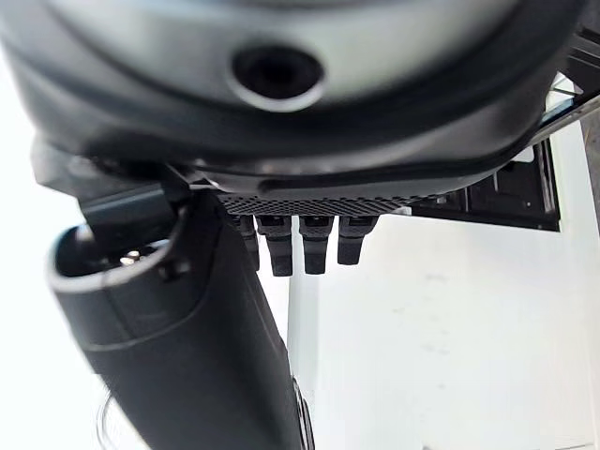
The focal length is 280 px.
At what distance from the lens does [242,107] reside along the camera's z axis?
0.159ft

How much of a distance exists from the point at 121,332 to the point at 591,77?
410 mm

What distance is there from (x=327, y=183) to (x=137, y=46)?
0.146 ft

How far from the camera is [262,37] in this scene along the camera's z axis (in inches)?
1.58

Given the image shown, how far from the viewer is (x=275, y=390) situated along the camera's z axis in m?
0.074

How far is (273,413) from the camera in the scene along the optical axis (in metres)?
0.072

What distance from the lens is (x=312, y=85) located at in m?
0.047

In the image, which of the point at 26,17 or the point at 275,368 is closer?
the point at 26,17

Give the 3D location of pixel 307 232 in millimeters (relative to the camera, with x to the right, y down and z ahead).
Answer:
(4, -2, 166)

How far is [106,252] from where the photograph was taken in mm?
57

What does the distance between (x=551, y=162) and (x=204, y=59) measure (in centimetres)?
100.5

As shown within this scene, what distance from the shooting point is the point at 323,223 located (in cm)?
15.8

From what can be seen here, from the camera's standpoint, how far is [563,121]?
0.325 meters

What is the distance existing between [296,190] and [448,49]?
0.043m

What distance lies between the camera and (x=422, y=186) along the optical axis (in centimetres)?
6.9

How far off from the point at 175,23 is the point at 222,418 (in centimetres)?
7.3

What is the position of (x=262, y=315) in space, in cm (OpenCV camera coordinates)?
(-1.0, 2.1, 7.4)

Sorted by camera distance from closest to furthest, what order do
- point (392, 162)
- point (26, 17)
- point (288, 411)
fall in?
1. point (26, 17)
2. point (392, 162)
3. point (288, 411)

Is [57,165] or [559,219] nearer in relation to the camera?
[57,165]

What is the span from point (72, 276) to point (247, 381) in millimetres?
41

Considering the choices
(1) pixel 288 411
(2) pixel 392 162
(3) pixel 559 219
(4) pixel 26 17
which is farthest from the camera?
(3) pixel 559 219

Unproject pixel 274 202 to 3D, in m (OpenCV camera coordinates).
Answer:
(-0.008, -0.011, 0.092)

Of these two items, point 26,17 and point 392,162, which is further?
point 392,162
